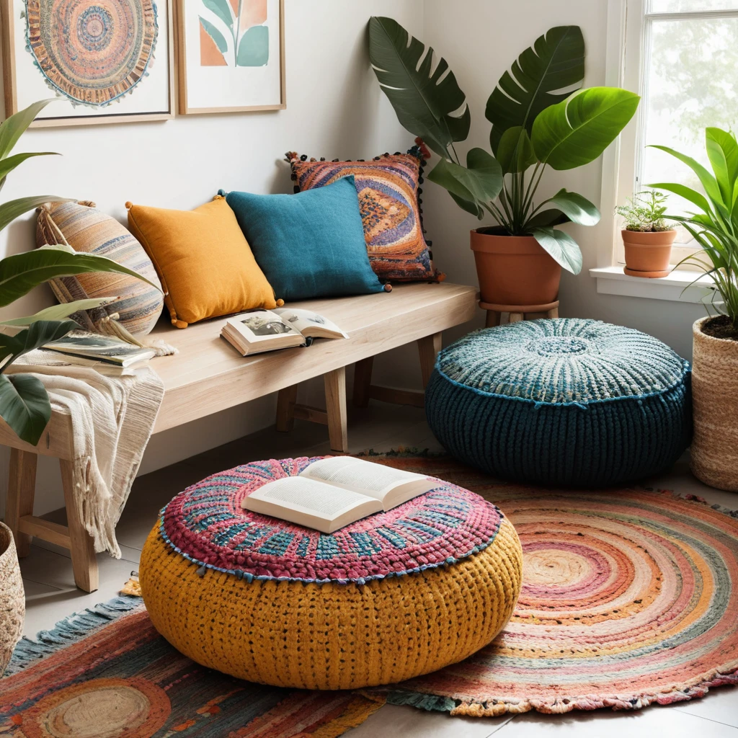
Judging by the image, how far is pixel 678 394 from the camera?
2.90 m

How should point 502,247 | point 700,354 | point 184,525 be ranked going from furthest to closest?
point 502,247, point 700,354, point 184,525

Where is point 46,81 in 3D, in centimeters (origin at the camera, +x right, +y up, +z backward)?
(-87, 77, -260)

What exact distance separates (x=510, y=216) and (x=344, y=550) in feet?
7.17

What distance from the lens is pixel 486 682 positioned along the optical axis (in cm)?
195

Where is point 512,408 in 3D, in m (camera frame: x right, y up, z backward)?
(0.42, -0.12, -2.81)

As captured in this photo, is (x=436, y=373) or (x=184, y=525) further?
(x=436, y=373)

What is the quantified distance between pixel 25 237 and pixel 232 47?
998 mm

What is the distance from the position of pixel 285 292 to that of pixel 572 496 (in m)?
1.15

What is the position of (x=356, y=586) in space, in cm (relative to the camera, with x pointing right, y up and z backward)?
(-2, -41, -183)

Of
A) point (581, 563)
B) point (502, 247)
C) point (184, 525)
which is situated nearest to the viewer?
point (184, 525)

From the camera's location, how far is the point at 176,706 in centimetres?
187

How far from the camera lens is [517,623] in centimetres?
219

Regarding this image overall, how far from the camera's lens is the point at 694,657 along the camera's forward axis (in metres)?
2.05

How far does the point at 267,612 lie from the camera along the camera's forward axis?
1.81 m

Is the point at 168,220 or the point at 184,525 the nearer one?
the point at 184,525

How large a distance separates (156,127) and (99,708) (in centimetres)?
179

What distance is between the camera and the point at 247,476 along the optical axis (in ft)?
7.34

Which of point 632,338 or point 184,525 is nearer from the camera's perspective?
point 184,525

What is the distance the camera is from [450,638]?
1.88 meters

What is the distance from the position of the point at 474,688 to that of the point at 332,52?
2.49m

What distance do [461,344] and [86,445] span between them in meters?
1.39

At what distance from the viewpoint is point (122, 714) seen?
6.06 feet
